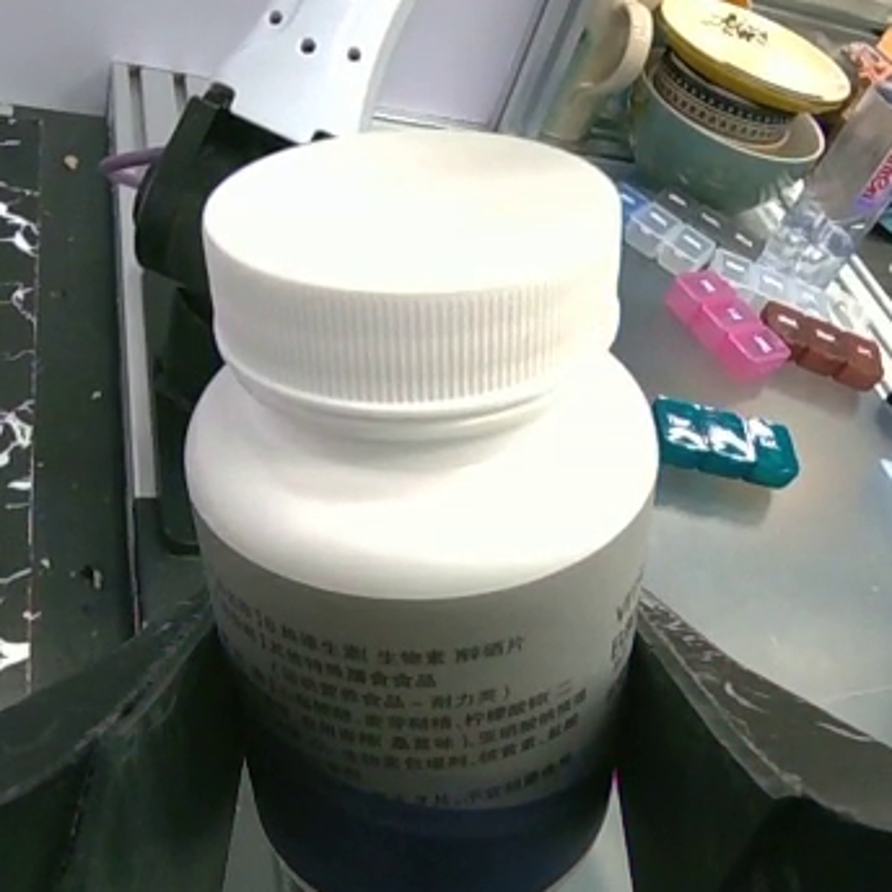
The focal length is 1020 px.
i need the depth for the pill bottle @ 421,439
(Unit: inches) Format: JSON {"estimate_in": 3.5}
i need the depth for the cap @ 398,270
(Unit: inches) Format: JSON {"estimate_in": 3.3}
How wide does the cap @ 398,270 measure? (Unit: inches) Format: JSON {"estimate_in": 1.4}
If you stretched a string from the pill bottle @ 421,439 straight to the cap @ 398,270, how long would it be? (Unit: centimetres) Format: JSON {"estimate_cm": 1.5}
